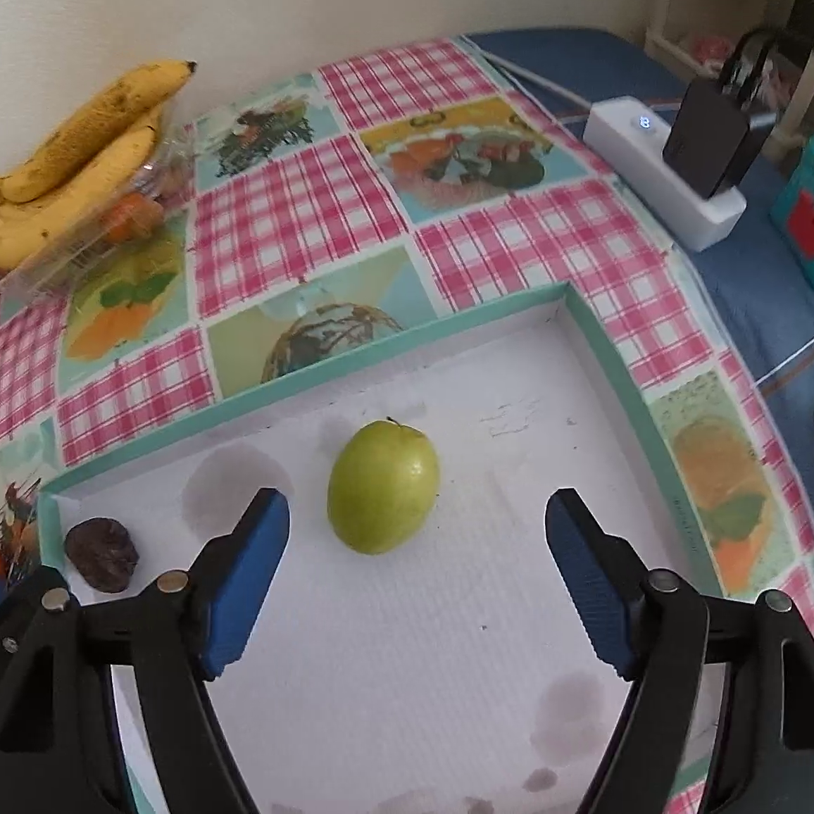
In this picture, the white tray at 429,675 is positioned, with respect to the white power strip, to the left.
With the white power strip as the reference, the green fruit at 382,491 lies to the left in the picture.
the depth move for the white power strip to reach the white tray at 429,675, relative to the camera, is closer
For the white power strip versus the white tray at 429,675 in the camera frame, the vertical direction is up.
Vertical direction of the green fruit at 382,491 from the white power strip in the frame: down
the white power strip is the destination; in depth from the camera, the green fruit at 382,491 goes farther
